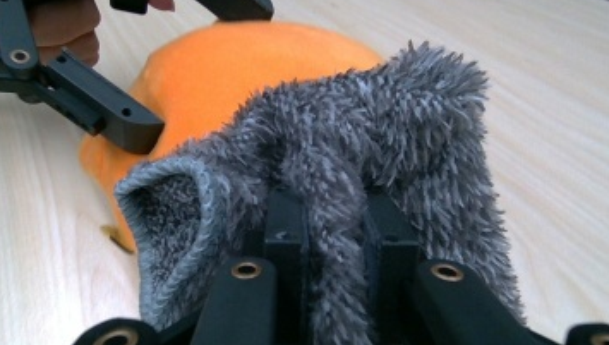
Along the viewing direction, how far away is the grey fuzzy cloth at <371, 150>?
9.2 centimetres.
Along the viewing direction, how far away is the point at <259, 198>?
9.3 centimetres.
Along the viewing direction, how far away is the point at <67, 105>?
13.6 centimetres.
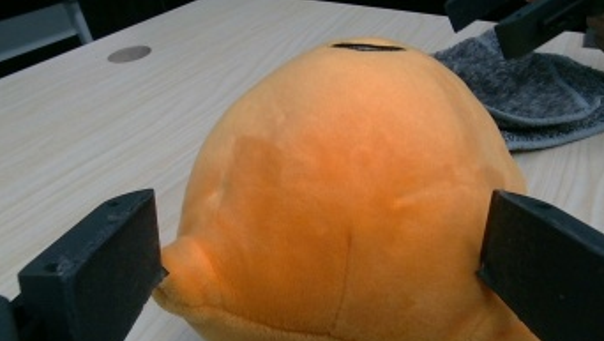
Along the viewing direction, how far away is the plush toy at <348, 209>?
8.5 centimetres.
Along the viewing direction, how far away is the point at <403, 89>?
9.4 centimetres.
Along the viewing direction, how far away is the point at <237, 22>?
49.9 centimetres.
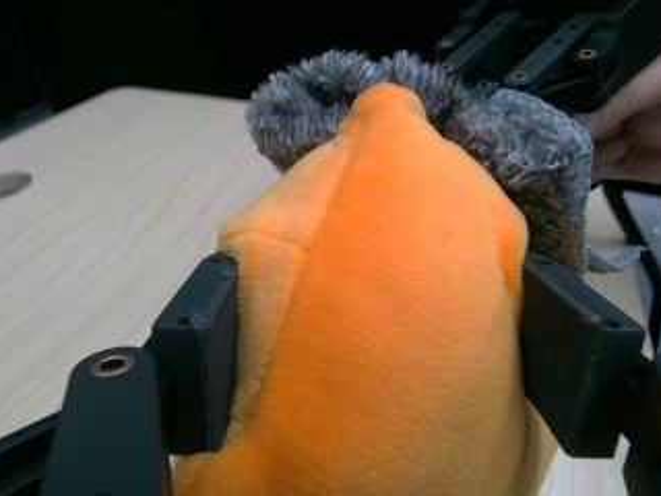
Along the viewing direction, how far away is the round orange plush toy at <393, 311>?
7.3 centimetres.
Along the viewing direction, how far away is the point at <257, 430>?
7.5 centimetres.
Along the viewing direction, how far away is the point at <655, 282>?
31.0 centimetres.
